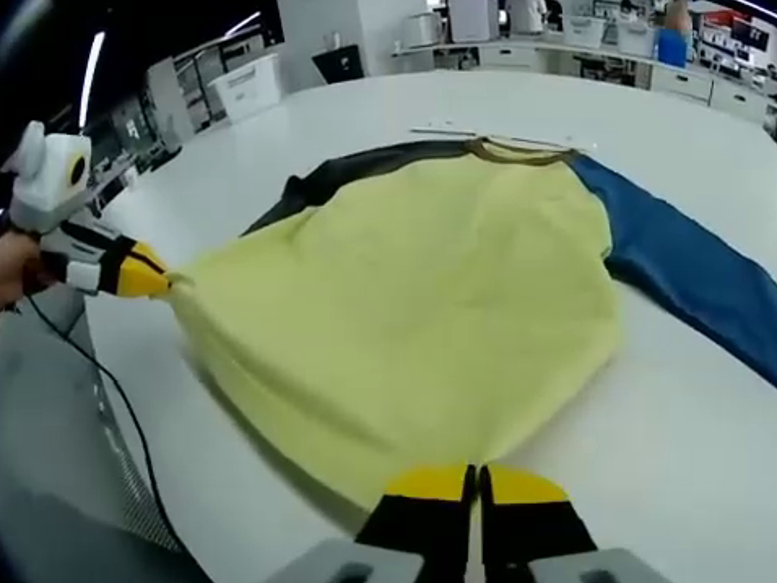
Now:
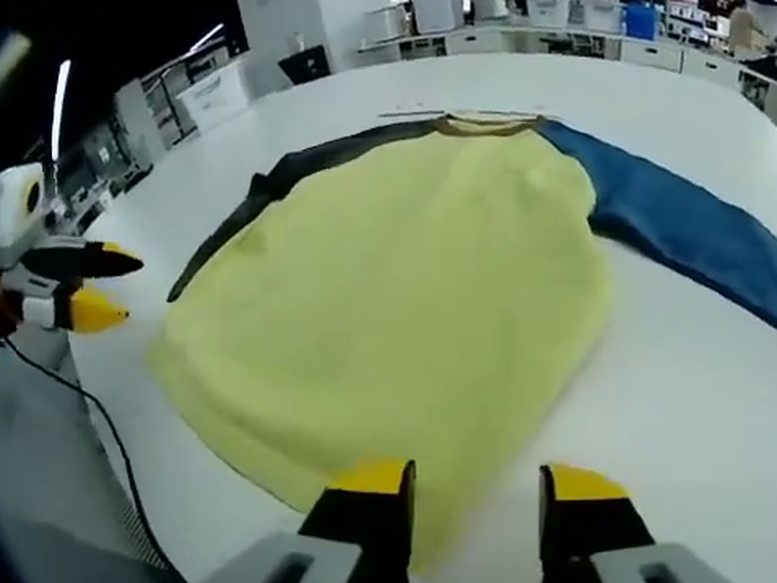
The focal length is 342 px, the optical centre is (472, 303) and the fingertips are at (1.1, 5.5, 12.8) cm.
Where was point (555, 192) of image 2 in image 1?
[577, 229]
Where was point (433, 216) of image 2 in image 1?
[463, 244]
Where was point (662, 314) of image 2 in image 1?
[663, 361]
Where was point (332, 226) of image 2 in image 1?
[368, 241]
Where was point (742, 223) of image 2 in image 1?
[751, 276]
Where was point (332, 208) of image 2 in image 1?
[367, 223]
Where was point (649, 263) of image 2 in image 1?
[657, 310]
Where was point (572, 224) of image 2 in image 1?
[591, 262]
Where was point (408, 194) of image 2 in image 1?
[441, 218]
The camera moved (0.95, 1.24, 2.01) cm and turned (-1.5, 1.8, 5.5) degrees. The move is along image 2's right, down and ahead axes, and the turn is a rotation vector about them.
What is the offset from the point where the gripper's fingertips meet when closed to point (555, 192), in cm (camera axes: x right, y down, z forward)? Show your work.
Same point in image 1: (577, 229)
Lens distortion: too large to triangulate
Depth by eye ≈ 24.9 cm
Right of the camera ≈ 6.4 cm
Down from the camera ≈ -8.6 cm
From the fingertips = (right, down, depth) - fingertips = (6.4, -8.6, 24.9) - (1.1, 5.5, 12.8) = (5.3, -14.1, 12.1) cm
If I closed now, would that point be between the fingertips? no
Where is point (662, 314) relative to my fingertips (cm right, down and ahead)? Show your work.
Same point in image 1: (663, 361)
Lens distortion: too large to triangulate
Depth by eye ≈ 17.7 cm
Right of the camera ≈ 11.1 cm
Down from the camera ≈ 0.6 cm
From the fingertips = (right, down, depth) - fingertips = (11.1, 0.6, 17.7) - (1.1, 5.5, 12.8) = (10.0, -4.9, 4.9) cm
If I closed now, would that point be between the fingertips? no
